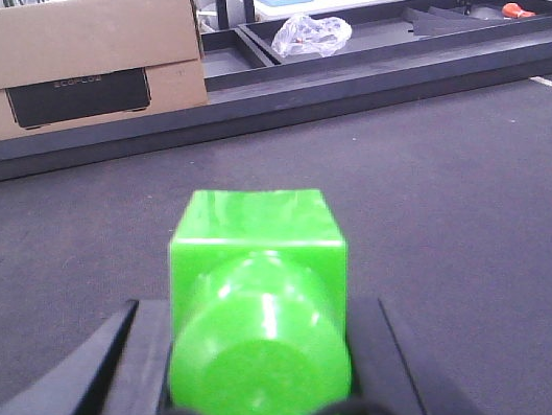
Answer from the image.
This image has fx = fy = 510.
Seen from the camera, pixel (541, 8) lies at a depth of 1781 millimeters.
Pixel (115, 174) and pixel (404, 338) sit about 855 millimeters from each other.
Relative to the camera, pixel (139, 83) sits at a depth of 907 millimeters.
Of the pair pixel (404, 338) and pixel (7, 363), the one farther out is pixel (7, 363).
Relative to the camera, pixel (115, 174) sits at a depth of 894 millimeters.
